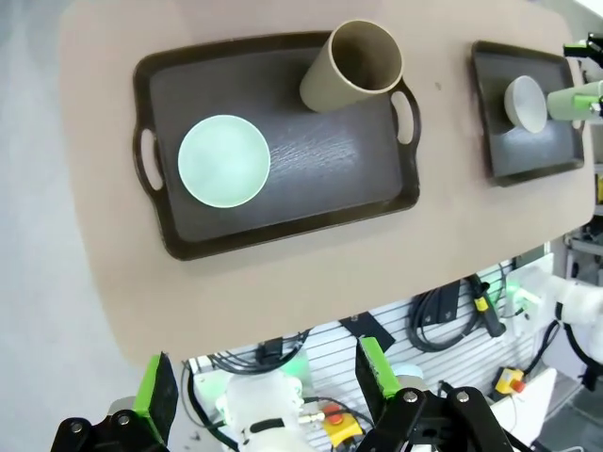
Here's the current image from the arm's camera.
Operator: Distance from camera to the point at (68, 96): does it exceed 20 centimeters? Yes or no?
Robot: yes
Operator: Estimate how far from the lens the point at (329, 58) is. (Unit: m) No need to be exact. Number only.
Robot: 0.31
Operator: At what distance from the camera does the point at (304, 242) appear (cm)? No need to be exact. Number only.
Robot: 51
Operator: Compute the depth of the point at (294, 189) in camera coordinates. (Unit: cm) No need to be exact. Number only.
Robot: 49
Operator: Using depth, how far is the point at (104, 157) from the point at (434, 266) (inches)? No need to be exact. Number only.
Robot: 22
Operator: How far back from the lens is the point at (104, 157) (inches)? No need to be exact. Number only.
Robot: 17
